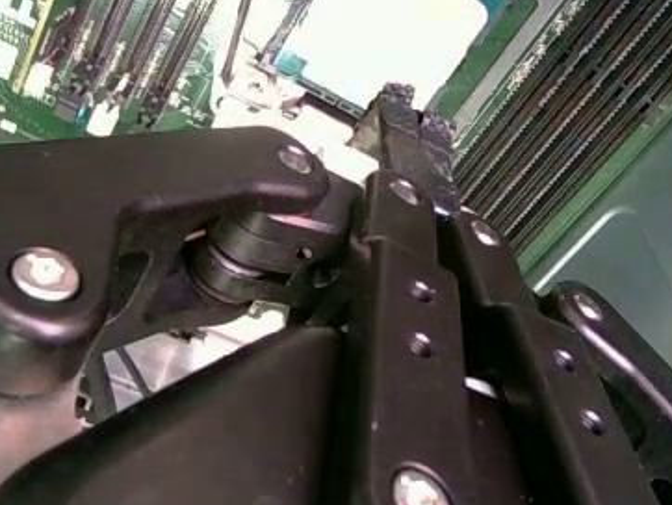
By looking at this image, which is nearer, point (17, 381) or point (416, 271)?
point (17, 381)

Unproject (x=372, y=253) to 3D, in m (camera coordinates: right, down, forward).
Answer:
(0.005, 0.000, 0.097)

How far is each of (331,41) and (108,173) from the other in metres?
0.123

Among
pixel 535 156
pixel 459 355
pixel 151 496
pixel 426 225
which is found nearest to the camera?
pixel 151 496

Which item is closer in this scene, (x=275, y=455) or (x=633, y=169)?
(x=275, y=455)

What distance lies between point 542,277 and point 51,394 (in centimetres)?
20.2

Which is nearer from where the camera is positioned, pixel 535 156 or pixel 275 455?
pixel 275 455

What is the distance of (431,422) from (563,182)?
0.575 feet

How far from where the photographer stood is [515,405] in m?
0.090

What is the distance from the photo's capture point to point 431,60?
201mm

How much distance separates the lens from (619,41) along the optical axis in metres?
0.203

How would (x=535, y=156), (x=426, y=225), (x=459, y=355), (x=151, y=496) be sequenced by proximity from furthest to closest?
(x=535, y=156)
(x=426, y=225)
(x=459, y=355)
(x=151, y=496)

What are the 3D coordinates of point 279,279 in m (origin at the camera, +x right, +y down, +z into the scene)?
(-0.009, 0.004, 0.113)

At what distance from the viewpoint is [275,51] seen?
0.204 metres

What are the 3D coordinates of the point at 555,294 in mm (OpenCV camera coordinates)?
(36, 7, 121)

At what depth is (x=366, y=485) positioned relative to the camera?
2.46 inches

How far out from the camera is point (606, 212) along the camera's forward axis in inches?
9.18

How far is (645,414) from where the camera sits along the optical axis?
106 mm

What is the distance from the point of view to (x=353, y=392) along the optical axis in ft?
0.245

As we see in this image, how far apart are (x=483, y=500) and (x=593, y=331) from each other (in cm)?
4.5

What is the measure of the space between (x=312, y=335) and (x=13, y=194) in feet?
0.120

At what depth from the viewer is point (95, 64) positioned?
0.679 feet

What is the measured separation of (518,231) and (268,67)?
9.9 cm
